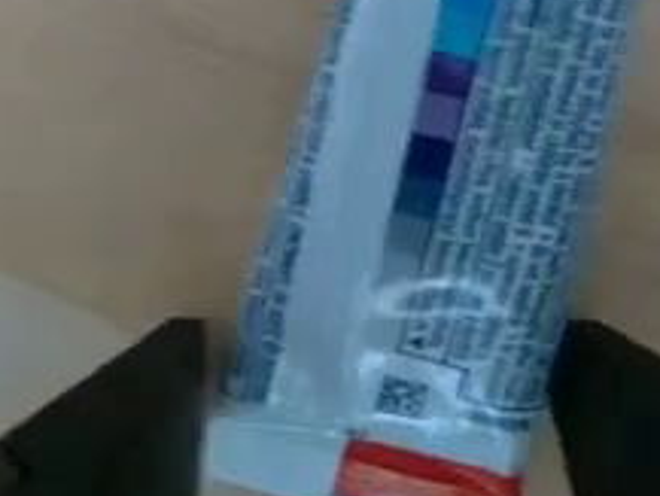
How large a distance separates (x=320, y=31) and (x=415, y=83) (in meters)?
0.01

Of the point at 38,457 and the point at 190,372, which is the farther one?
the point at 190,372

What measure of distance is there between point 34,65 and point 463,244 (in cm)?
4.4

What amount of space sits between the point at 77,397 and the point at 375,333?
2.7cm

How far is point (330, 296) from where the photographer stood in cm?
9.0

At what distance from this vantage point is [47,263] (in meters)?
0.10

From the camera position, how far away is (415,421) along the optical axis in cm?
9.3

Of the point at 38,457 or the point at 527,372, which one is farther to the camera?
the point at 527,372

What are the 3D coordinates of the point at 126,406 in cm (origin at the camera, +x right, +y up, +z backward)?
(-1.7, -1.3, -8.2)

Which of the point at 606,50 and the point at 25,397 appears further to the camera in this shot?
the point at 25,397

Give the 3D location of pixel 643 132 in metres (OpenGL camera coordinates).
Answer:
(0.030, 0.011, -0.094)

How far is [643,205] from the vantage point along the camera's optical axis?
9.7 cm

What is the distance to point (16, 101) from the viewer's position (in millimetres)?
95

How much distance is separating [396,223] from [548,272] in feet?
0.05

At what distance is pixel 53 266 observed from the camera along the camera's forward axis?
0.330 ft

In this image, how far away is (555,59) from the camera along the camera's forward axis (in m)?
0.08

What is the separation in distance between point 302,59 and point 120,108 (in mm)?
18

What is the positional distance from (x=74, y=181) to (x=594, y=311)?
0.05 meters

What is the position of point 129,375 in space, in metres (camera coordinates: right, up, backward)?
(-0.018, -0.011, -0.088)

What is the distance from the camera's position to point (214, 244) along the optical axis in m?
0.10

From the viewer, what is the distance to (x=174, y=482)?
0.09 meters
